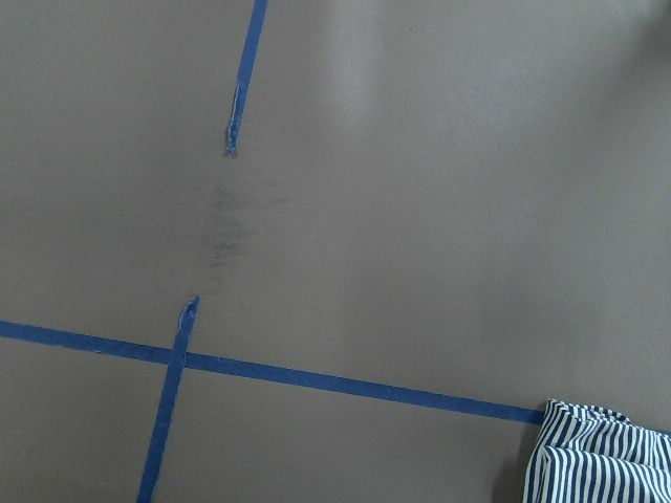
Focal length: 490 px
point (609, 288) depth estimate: 37.6 cm.
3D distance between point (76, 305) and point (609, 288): 38.3 cm.
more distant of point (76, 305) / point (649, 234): Point (649, 234).
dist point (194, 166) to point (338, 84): 12.6 cm.
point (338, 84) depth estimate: 37.5 cm.
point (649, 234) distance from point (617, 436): 16.3 cm.
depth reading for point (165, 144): 34.3 cm.
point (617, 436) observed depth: 34.0 cm.
